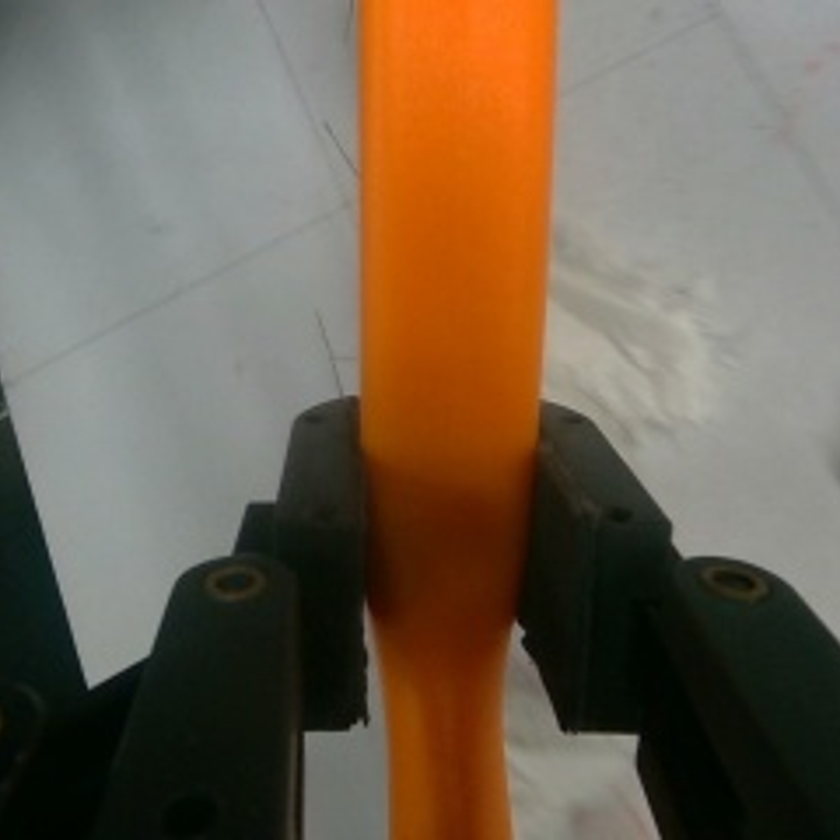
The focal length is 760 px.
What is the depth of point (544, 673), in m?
0.086
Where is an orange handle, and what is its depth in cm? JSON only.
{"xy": [456, 54], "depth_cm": 8.0}
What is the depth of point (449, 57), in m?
0.080
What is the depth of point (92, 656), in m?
0.190
